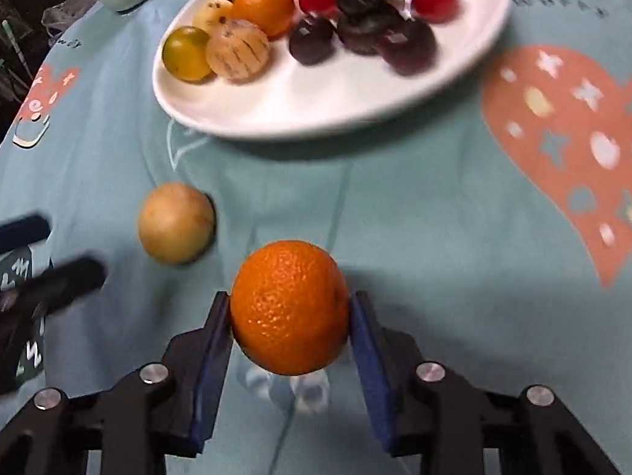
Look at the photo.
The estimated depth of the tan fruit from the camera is 184 mm.
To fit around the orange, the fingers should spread 37 mm.
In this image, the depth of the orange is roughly 104 mm.
